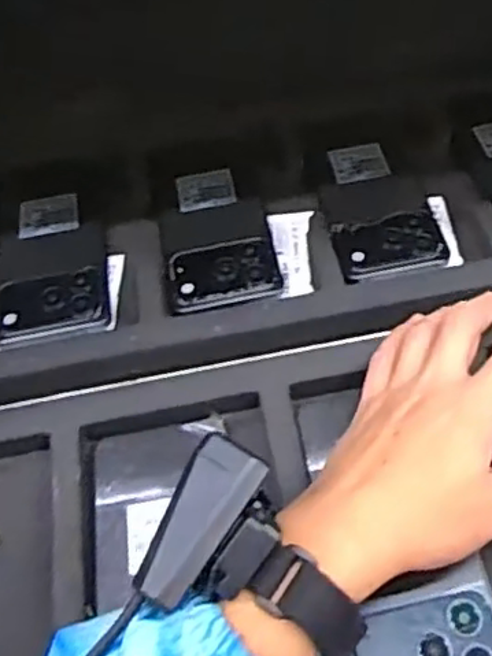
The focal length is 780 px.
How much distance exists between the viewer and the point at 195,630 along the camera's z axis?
32.8cm

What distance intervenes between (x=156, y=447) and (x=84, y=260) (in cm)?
15.4

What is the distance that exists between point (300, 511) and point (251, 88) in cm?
32.7

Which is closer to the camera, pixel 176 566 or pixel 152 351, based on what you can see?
pixel 176 566

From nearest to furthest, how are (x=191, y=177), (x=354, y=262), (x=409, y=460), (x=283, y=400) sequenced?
(x=409, y=460), (x=283, y=400), (x=354, y=262), (x=191, y=177)

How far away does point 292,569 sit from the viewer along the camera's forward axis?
33.7 centimetres

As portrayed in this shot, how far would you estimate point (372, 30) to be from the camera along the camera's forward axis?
0.562 metres

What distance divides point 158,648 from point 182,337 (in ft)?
0.657

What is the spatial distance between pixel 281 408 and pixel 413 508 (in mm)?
108

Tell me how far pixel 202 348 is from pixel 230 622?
7.25 inches

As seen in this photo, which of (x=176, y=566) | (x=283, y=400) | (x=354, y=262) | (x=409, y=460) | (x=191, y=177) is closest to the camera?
(x=176, y=566)

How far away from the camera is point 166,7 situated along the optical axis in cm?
55.1

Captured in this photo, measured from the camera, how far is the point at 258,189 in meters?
0.555

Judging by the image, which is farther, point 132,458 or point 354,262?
point 354,262

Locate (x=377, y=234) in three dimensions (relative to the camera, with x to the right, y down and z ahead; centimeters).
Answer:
(8.9, -6.3, 51.9)

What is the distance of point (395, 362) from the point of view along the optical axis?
16.65 inches

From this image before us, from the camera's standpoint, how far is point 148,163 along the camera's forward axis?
1.878 feet

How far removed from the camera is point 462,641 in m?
0.377

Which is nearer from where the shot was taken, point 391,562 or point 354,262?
point 391,562

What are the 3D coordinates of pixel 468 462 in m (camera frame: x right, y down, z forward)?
(0.102, 0.061, 0.362)

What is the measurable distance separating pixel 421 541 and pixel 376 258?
0.696 feet

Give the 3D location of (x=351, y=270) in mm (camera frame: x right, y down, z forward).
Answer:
(69, -38, 508)

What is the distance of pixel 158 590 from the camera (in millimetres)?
322
